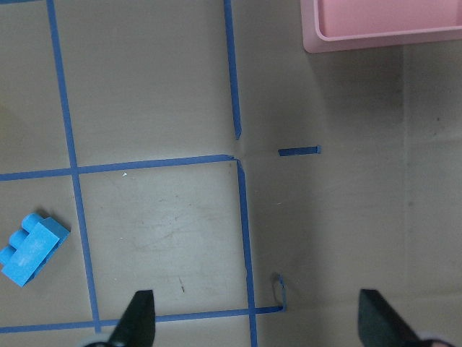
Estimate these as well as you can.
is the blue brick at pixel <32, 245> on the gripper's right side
no

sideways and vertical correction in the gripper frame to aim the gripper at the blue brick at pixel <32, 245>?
left 29.6 cm, then down 7.6 cm

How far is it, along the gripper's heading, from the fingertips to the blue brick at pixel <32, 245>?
roughly 30.0 cm

